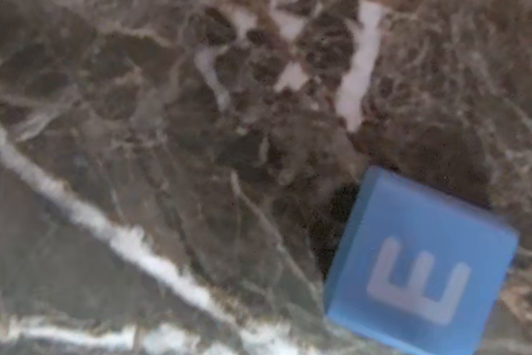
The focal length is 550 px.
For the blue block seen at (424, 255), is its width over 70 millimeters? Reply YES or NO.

NO

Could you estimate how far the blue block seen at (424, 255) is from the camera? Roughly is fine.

108 millimeters or so.

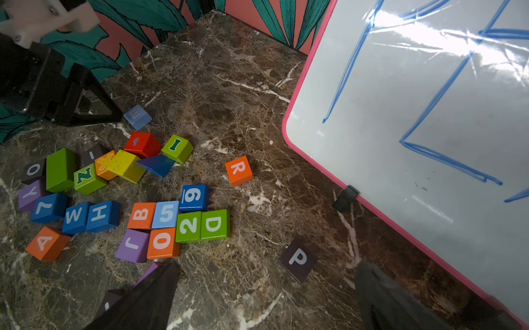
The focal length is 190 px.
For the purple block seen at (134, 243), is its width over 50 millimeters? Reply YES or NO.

NO

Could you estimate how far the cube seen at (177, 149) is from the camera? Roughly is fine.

257 millimeters or so.

